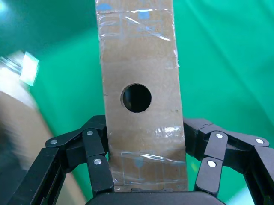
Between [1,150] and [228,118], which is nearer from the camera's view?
[1,150]

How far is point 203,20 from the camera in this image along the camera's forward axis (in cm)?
60.2

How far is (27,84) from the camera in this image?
0.464 m

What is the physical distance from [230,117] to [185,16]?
0.340 meters

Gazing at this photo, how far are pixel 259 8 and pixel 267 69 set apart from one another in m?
0.218

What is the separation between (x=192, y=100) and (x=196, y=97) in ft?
0.057

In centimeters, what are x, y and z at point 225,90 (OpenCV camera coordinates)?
(26.9, -3.7, 57.8)

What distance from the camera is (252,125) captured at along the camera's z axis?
22.45 inches

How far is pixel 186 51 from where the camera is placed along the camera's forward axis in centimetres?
57.1

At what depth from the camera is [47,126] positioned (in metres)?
0.462

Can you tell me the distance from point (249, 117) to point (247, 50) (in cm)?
22.3

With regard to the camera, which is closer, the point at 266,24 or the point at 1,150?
the point at 1,150

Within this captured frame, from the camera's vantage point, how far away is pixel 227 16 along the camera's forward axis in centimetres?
62.6

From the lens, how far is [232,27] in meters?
0.622

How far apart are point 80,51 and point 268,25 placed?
63.4 cm

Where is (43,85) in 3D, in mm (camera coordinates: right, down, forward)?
(-243, -45, 471)

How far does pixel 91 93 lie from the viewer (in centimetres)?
49.3

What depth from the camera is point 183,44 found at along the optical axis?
573mm

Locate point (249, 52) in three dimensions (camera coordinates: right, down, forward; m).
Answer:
(0.369, -0.163, 0.623)

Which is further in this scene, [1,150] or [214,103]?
[214,103]

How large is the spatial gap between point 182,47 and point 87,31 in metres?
0.281
